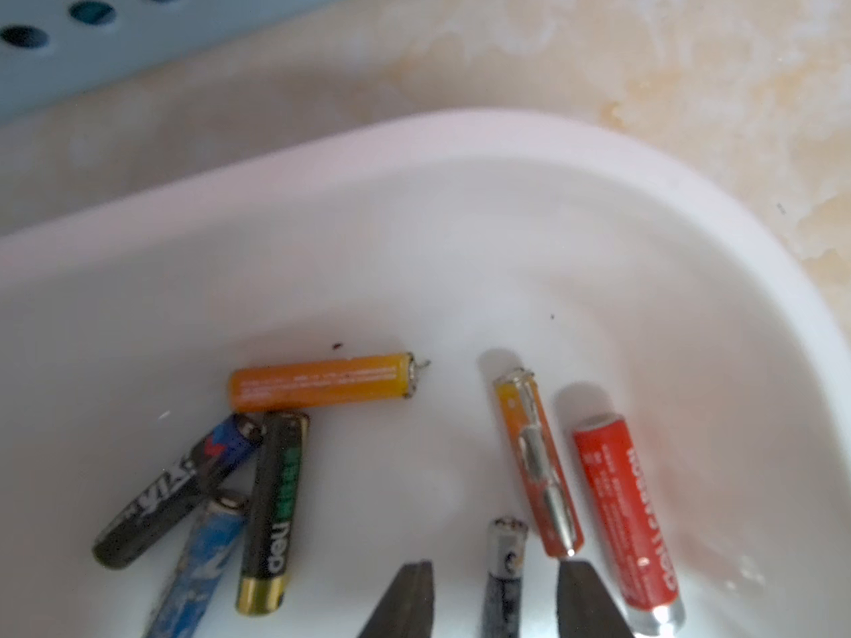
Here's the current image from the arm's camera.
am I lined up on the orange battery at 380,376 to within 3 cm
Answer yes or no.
No
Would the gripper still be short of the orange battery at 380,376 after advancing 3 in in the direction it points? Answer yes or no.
No
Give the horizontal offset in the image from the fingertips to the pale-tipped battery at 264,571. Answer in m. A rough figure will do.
Left 0.05 m
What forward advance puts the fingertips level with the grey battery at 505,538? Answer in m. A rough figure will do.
0.02 m
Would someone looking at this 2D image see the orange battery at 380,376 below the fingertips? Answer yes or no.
No
